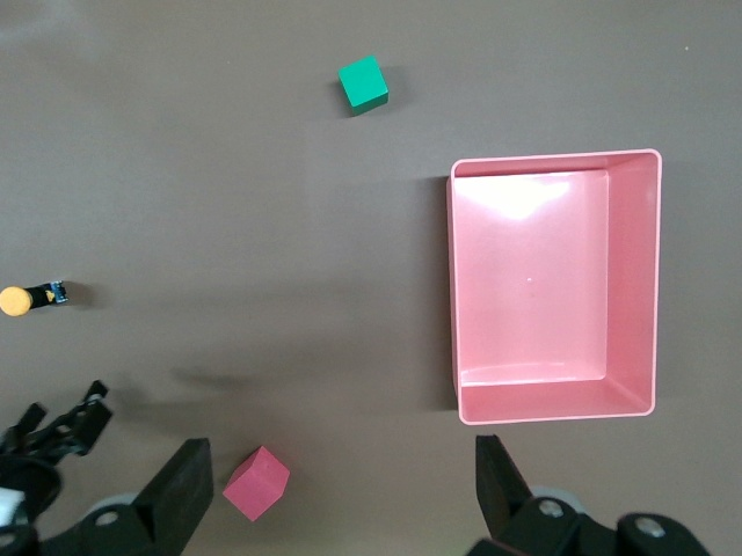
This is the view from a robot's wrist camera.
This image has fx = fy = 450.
(1) Which vertical edge of the picture, right or left, is nearest to the pink bin at pixel 554,234? Return JSON.
Solution: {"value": "right"}
(2) If this photo were printed on thin paper and viewed from the front, which side would the pink bin at pixel 554,234 be on, right or left? Return JSON.
Solution: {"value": "right"}
